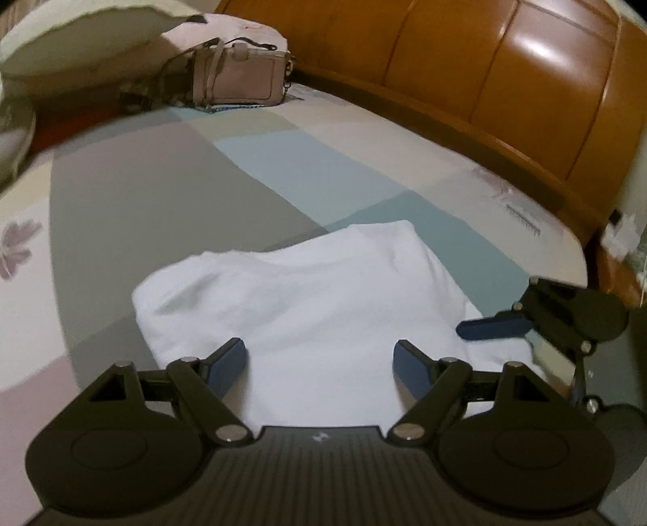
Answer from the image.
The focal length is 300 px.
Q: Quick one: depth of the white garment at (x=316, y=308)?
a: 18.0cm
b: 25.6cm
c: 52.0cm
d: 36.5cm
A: a: 18.0cm
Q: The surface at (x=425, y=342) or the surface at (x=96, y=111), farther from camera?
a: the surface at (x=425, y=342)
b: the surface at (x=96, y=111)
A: b: the surface at (x=96, y=111)
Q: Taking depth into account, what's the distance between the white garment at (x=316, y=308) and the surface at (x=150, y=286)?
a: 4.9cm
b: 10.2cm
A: b: 10.2cm
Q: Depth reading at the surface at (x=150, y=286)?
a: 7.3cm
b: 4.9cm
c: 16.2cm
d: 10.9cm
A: c: 16.2cm
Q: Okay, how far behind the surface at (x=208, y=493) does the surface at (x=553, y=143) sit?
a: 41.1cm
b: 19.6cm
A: a: 41.1cm
